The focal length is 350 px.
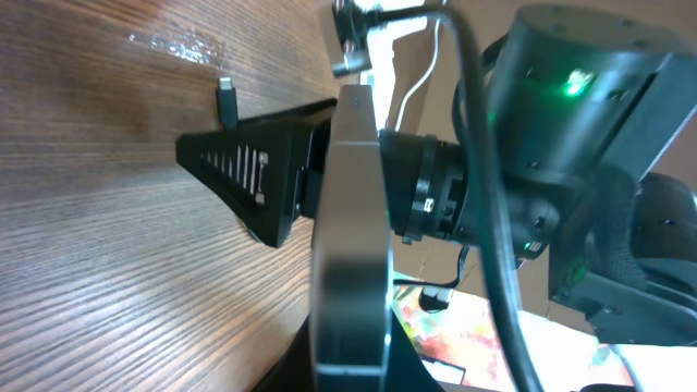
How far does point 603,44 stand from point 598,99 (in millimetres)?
19

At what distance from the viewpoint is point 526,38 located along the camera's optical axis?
136mm

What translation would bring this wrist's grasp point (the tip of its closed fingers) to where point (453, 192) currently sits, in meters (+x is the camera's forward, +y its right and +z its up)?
(0.081, 0.053, 0.036)

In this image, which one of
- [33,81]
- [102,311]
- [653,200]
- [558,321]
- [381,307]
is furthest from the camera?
[558,321]

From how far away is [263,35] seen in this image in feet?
0.842

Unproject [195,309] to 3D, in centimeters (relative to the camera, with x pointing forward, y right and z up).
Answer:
(27.3, -12.0, -8.8)

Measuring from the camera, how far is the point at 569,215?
0.169m

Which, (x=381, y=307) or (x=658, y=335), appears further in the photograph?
(x=658, y=335)

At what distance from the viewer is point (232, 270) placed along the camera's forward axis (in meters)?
0.306

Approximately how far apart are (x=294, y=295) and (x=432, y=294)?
1.109m

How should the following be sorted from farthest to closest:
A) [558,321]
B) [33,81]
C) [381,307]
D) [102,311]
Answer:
[558,321] → [102,311] → [33,81] → [381,307]

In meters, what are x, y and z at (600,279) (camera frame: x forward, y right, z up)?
(0.150, 0.108, -0.035)

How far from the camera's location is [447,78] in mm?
893

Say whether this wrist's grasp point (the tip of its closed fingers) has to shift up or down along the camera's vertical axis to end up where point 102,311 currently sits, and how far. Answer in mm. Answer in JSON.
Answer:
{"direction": "down", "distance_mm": 31}

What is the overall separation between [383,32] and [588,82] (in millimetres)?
90

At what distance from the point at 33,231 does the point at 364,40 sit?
0.170m

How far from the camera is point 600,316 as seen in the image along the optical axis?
16.1 centimetres

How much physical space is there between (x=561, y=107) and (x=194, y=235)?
0.230 m

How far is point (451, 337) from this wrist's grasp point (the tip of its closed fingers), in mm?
2622

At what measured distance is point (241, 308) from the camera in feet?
1.114

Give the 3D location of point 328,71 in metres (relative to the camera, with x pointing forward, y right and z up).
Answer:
(0.368, -0.022, 0.131)

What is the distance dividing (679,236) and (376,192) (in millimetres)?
163

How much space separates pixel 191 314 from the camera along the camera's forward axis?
0.882 feet

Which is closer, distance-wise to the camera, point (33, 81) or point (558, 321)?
point (33, 81)

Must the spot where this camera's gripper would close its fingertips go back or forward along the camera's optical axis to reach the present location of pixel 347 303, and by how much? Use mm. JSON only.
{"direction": "back", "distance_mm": 40}

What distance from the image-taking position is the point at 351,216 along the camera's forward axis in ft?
0.199
